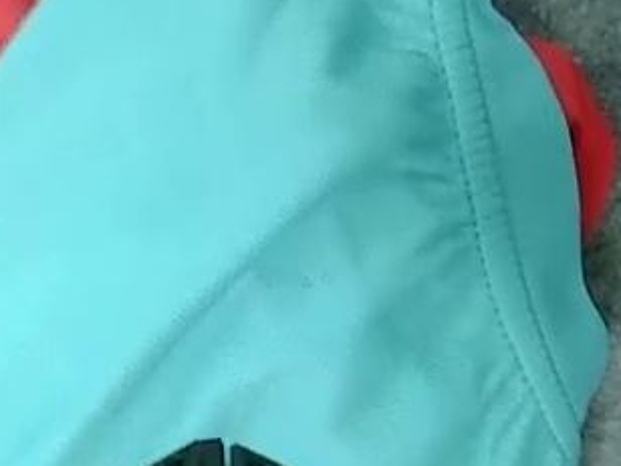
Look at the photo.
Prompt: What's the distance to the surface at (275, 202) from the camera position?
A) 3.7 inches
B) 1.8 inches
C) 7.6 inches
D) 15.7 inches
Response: C

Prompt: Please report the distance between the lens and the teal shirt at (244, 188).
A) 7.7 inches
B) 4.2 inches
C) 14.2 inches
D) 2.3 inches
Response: A

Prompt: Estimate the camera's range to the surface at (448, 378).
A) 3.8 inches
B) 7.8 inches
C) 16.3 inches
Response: B

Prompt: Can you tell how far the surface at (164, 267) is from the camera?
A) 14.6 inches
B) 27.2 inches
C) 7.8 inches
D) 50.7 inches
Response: C

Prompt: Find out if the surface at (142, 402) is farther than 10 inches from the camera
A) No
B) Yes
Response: A

